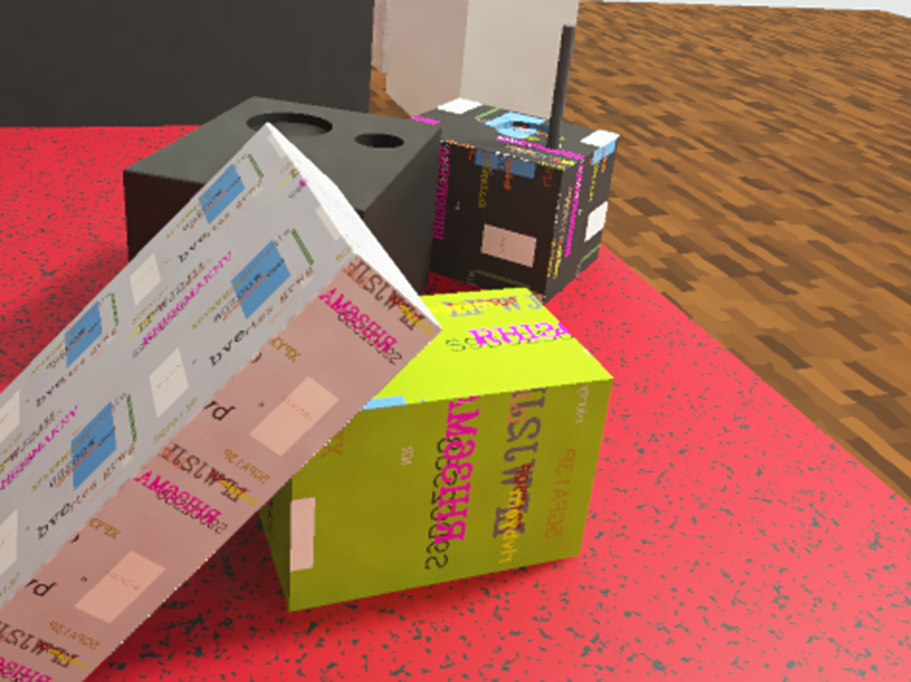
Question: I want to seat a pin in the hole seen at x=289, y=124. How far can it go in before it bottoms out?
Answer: 0.004m

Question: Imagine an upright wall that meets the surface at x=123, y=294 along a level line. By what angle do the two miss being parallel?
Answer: 44°

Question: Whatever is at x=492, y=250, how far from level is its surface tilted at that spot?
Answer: 90°

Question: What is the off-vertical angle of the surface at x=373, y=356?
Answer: 0°

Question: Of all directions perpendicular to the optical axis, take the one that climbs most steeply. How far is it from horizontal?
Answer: 62°

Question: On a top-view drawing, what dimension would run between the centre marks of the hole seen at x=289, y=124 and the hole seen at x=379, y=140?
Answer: 0.036m

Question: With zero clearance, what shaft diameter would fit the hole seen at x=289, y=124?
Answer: 0.032m

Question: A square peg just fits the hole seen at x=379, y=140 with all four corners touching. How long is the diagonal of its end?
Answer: 0.018m

